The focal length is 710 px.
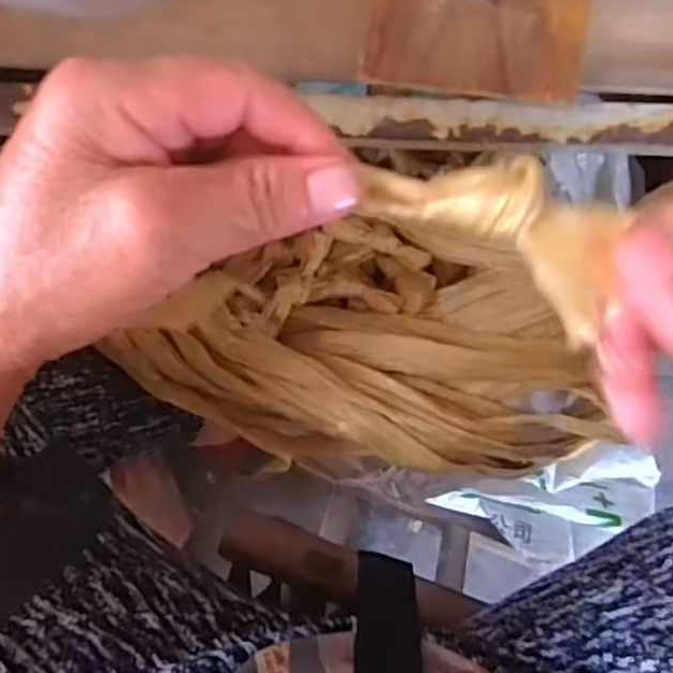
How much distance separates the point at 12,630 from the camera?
35.0cm

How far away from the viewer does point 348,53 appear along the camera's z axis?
0.314m

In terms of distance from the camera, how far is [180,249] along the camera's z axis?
0.564 feet

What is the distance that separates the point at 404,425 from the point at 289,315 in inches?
4.10

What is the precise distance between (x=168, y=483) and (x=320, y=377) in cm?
25.5

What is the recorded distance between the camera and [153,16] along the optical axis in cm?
29.5

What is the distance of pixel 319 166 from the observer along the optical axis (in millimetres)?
187

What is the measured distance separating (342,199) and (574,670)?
0.986ft

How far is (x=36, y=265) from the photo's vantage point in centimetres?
16.9

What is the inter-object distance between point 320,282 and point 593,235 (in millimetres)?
330

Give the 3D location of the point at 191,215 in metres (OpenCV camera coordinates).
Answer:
(-0.035, -0.031, 0.169)

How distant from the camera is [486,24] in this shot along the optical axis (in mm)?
307

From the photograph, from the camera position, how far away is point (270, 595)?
1.590 feet

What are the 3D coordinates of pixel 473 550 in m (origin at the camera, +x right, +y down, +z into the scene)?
(0.128, 0.188, 0.723)

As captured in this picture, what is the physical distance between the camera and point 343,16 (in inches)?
12.40

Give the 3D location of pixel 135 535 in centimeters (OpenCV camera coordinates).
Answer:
(-11.1, 10.2, 42.0)
